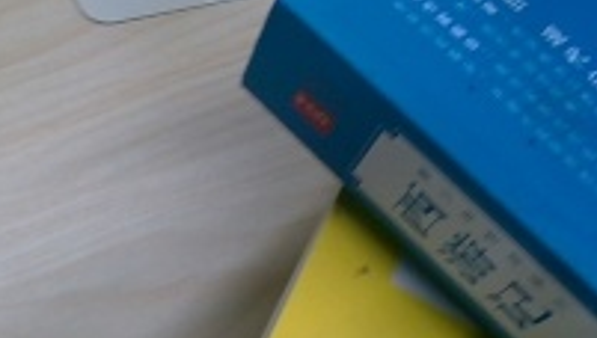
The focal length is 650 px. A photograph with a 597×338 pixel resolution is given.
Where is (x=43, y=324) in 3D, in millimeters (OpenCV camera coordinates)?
(-72, 44, 173)

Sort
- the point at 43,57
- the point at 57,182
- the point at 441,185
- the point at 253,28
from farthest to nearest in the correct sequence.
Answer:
the point at 253,28 > the point at 43,57 > the point at 57,182 > the point at 441,185

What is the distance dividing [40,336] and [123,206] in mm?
50

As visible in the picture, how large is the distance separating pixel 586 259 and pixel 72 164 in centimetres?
15.0

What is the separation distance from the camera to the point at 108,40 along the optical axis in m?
0.24

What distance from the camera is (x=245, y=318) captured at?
0.20 m

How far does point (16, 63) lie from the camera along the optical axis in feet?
0.71

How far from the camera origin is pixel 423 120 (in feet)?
0.43

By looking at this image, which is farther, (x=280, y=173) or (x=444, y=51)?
(x=280, y=173)

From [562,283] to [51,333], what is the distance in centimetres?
13.0

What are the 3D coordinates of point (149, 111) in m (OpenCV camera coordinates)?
(-0.053, -0.020, 0.227)

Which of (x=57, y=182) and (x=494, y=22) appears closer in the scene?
(x=494, y=22)

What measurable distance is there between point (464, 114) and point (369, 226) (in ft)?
0.13

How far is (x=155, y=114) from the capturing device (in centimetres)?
22.7

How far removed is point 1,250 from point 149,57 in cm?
9.4

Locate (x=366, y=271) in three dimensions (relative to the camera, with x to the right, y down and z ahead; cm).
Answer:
(1.6, 2.5, 15.4)

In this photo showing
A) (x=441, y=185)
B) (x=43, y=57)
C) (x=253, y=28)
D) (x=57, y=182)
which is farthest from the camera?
(x=253, y=28)

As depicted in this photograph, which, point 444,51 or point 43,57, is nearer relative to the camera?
point 444,51

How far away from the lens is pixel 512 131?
0.14 metres

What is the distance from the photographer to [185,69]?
9.57 inches

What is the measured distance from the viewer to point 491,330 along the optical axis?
148 mm

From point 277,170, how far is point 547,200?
11.4cm

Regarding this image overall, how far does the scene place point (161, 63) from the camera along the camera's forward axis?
24.1cm
